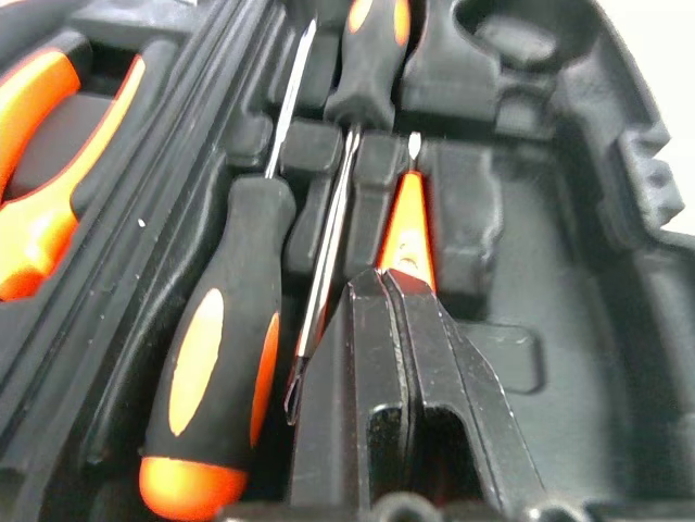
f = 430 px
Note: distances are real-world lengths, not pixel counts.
Between point <73, 128> and point <60, 153>, the distance is 1.1 centimetres.
Between point <220, 173> and point <279, 362>, the distance is 5.7 centimetres.
Between point <497, 394> and point <256, 381>, the distance is 5.1 centimetres.
Point <279, 362> is at a depth of 10.5 centimetres.
